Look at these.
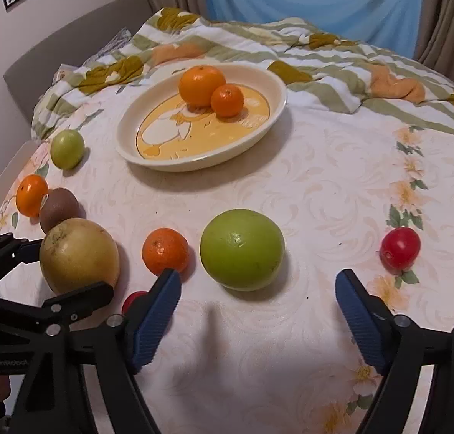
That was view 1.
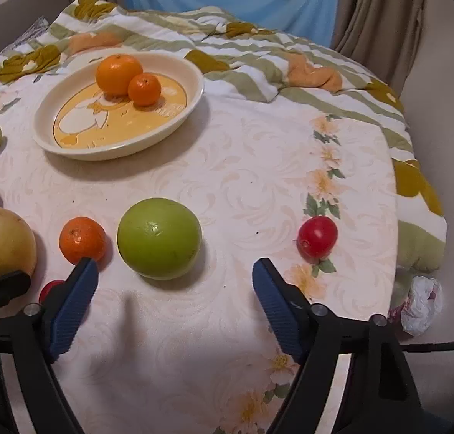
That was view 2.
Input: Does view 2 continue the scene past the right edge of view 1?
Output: yes
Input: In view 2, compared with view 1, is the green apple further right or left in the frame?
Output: left
